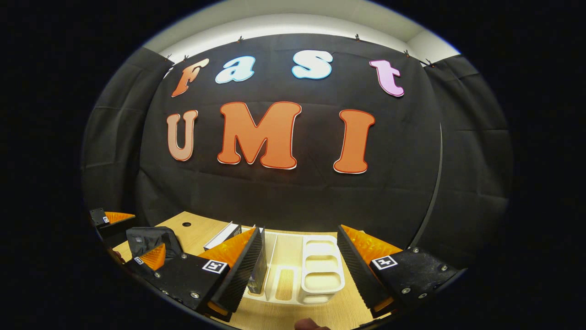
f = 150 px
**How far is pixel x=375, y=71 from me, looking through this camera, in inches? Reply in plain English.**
From the lens, pixel x=375, y=71 is about 19.3 in away.

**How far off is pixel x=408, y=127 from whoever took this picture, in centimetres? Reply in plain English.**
Seen from the camera, pixel x=408, y=127 lies at a depth of 54.3 cm.

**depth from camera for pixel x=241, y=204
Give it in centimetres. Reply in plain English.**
Pixel x=241, y=204 sits 67.8 cm from the camera.

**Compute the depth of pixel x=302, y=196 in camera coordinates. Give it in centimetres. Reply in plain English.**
Pixel x=302, y=196 lies at roughly 64.3 cm from the camera.

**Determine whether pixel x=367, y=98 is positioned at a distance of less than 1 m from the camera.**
Yes

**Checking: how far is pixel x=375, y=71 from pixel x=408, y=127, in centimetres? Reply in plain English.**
Measured point to point, pixel x=375, y=71 and pixel x=408, y=127 are 36.0 cm apart.

